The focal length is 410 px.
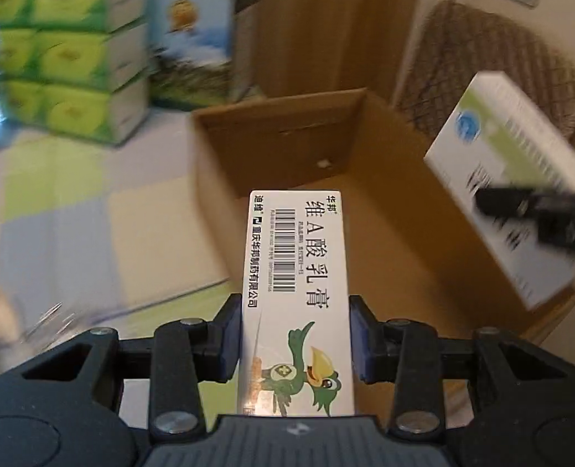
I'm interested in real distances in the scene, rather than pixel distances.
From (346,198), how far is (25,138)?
49.9 centimetres

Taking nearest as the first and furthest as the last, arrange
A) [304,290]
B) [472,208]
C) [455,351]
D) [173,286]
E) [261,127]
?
[455,351] → [304,290] → [472,208] → [173,286] → [261,127]

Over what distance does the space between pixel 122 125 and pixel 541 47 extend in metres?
0.727

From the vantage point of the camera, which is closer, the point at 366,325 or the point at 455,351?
the point at 455,351

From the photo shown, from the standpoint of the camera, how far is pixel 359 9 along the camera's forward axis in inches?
31.61

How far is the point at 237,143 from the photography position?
1.440 ft

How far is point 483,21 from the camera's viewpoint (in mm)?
685

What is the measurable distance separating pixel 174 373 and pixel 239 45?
57.9 cm

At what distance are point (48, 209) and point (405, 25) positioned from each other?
0.887 meters

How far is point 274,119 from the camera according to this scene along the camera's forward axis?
436mm

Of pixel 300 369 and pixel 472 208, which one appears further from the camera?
pixel 472 208

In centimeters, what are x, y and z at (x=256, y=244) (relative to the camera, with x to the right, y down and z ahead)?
(-1.2, 0.4, 15.7)

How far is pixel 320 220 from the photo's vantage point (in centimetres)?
16.3

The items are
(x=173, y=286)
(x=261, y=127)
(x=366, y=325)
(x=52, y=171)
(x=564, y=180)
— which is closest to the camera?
(x=366, y=325)

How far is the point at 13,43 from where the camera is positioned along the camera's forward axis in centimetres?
45.6

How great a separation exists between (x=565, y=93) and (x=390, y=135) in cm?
41.5

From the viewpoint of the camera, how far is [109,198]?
476mm

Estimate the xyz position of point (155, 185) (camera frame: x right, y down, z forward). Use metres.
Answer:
(-0.167, -0.060, 0.502)

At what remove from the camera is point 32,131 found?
1.821 feet

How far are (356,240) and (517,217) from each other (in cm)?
28.5

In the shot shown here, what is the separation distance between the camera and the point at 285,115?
0.439m

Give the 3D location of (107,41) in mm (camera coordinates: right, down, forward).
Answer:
(-223, -230, 432)

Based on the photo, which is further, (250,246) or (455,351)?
(250,246)
